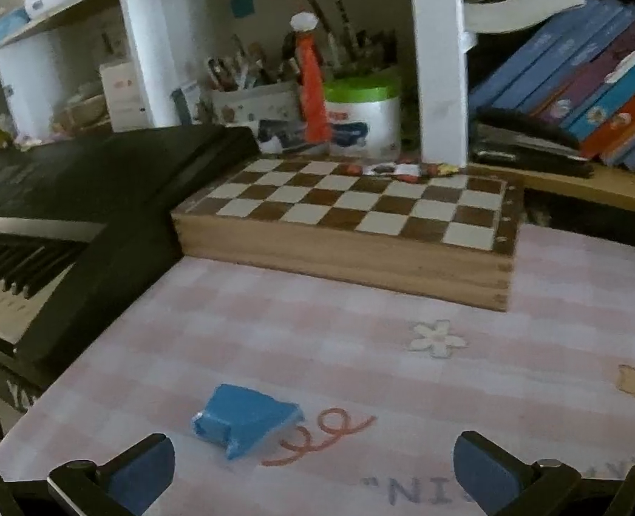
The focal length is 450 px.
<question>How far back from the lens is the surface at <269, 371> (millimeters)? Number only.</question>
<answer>276</answer>
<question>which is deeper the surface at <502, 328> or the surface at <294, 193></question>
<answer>surface at <294, 193></answer>
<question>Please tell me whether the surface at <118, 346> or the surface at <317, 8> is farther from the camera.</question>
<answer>surface at <317, 8></answer>
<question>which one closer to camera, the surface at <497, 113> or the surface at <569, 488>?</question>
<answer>surface at <569, 488></answer>
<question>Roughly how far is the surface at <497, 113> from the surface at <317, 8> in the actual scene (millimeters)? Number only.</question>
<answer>337</answer>
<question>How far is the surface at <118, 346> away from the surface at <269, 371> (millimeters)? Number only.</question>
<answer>126</answer>
